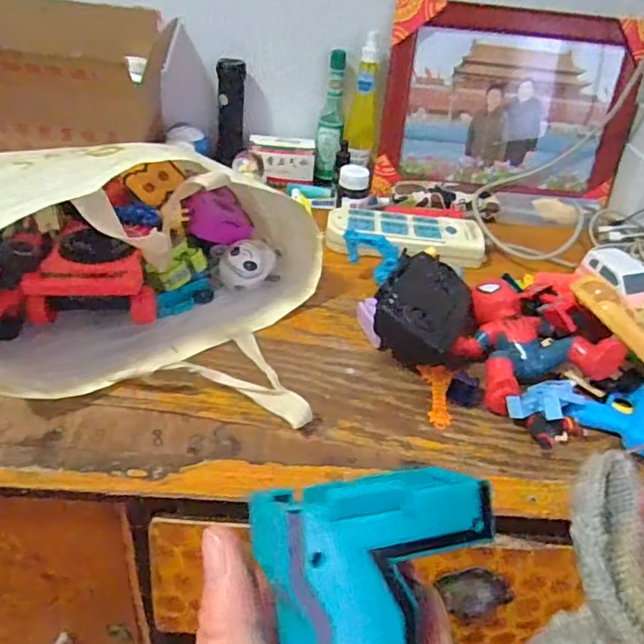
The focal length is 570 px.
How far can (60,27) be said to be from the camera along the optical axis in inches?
31.32

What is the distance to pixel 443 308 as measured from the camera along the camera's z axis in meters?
0.574

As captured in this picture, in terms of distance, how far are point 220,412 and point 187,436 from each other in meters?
0.036

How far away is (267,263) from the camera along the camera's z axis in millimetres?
648

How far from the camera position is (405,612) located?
0.547ft

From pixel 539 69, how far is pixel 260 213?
47.7 cm

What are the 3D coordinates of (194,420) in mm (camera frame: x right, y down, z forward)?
(-110, 85, 496)

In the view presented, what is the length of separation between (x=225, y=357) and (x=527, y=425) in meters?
0.286

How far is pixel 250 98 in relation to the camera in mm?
860

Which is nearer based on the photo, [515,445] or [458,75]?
[515,445]

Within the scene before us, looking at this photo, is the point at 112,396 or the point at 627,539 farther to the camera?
the point at 112,396

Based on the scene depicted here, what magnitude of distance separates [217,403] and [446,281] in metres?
0.271

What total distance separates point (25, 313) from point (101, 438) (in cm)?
16.2

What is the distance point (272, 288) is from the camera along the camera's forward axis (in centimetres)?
65.1

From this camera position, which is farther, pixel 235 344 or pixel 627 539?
pixel 235 344

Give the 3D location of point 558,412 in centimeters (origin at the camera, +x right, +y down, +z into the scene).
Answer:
(19.9, 7.6, 48.3)

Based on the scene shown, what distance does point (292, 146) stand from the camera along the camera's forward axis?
0.876 metres

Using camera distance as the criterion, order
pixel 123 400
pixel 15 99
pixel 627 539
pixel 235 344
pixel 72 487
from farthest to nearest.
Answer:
1. pixel 15 99
2. pixel 235 344
3. pixel 123 400
4. pixel 72 487
5. pixel 627 539

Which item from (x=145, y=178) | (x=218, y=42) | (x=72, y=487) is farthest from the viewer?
(x=218, y=42)

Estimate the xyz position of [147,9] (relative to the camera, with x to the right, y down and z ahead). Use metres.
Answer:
(-0.242, -0.433, 0.798)

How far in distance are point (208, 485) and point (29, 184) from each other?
0.937 ft

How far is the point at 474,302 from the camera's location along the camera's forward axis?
0.621m

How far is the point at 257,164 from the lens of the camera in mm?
825
